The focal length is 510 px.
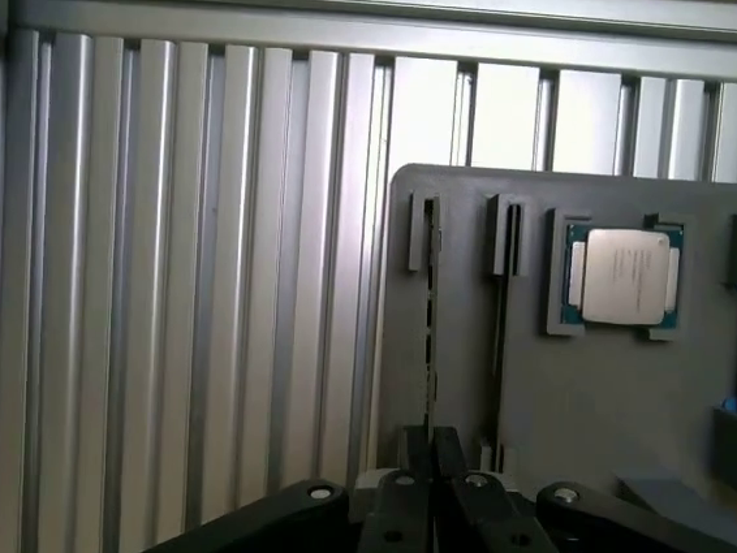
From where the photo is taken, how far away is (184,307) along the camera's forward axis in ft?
0.818

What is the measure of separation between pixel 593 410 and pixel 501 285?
0.253 ft

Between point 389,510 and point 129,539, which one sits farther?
point 129,539

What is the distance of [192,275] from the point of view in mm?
250

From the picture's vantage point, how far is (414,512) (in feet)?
0.308

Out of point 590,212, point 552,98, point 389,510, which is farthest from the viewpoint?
point 552,98

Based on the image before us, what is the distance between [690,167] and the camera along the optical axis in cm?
24.3

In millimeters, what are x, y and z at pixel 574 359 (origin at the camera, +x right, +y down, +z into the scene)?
(97, 39, 236)

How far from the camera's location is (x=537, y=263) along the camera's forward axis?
0.236 m

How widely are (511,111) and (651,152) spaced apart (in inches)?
2.81

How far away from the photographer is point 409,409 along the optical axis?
0.241 m

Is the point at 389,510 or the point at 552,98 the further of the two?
the point at 552,98

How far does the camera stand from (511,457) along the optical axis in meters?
0.228

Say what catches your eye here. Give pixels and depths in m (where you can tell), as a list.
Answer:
- grey holder block (595, 405): 0.236 m
- ram (429, 327)

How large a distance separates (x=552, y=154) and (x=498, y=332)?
0.090 meters

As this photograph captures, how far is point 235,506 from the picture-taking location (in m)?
0.248

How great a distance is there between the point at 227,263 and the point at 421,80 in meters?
0.128

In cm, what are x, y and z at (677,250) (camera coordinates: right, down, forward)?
(13.9, -1.2, 22.4)
